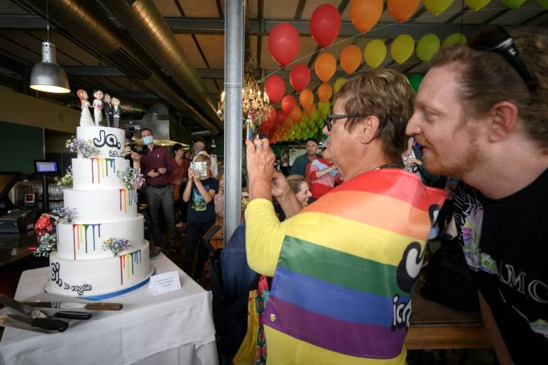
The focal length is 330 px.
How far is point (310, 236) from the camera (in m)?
0.66
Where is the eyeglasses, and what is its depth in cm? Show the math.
Pixel: (504, 48)
Edge pixels: (481, 29), (536, 81)
Apparent size = sqrt((536 - 481)^2 + (81 - 29)^2) = 76 px
Actual size ≈ 14.4 cm
Depth = focal length * actual size / apparent size = 330 * 14.4 / 76 = 62.5 cm
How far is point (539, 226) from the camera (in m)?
0.65
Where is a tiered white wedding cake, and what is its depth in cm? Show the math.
Pixel: (100, 224)
Edge pixels: (97, 297), (104, 127)
Apparent size = sqrt((104 - 97)^2 + (297 - 127)^2) = 170 px
Actual size ≈ 59.8 cm
Depth = focal length * actual size / apparent size = 330 * 59.8 / 170 = 116.1 cm
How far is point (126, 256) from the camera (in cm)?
115.7
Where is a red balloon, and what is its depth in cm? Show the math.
Pixel: (325, 24)
Edge pixels: (322, 46), (327, 3)
Apparent size = sqrt((327 - 322)^2 + (46 - 3)^2) = 43 px
Actual size ≈ 31.5 cm
Depth = focal length * actual size / apparent size = 330 * 31.5 / 43 = 241.7 cm
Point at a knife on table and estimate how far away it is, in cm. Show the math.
Pixel: (75, 305)
Edge pixels: (23, 303), (123, 306)
Apparent size = sqrt((123 - 23)^2 + (306 - 303)^2) = 100 px
Actual size ≈ 30.9 cm
Depth = focal length * actual size / apparent size = 330 * 30.9 / 100 = 102.0 cm
